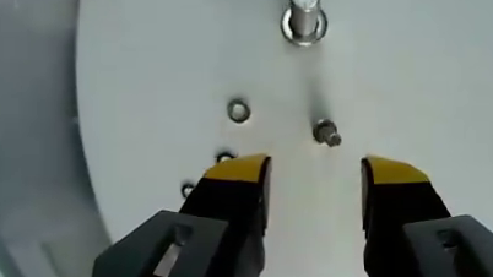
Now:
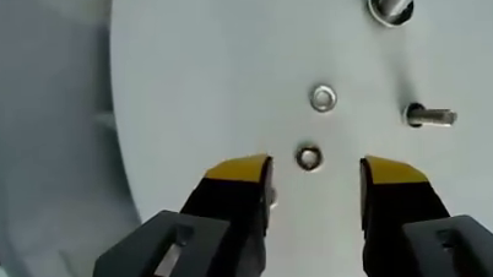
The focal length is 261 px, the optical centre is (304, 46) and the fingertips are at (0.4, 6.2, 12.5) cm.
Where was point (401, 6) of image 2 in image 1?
[310, 27]
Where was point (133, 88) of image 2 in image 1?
[94, 98]
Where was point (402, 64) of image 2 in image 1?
[317, 81]
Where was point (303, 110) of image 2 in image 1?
[220, 121]
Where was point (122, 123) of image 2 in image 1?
[85, 127]
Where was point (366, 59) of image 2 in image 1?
[280, 76]
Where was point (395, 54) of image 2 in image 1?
[309, 72]
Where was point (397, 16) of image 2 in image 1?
[309, 36]
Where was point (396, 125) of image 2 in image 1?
[307, 139]
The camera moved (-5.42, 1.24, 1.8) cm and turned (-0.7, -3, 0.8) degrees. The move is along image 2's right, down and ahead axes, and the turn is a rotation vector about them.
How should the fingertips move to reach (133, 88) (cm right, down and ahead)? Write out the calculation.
Same point in image 1: (94, 98)
Lens distortion: too large to triangulate
Estimated depth ≈ 19.1 cm
Right of the camera ≈ -15.0 cm
Down from the camera ≈ 3.7 cm
Offset = (right, down, depth) − fingertips = (-15.0, 3.7, 19.1) − (0.4, 6.2, 12.5) = (-15.4, -2.5, 6.6) cm
Between the fingers? no
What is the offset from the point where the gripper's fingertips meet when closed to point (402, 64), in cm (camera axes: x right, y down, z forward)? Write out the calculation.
Same point in image 1: (317, 81)
Lens distortion: too large to triangulate
Estimated depth ≈ 19.0 cm
Right of the camera ≈ 7.5 cm
Down from the camera ≈ 1.4 cm
Offset = (right, down, depth) − fingertips = (7.5, 1.4, 19.0) − (0.4, 6.2, 12.5) = (7.1, -4.8, 6.5) cm
Between the fingers? no
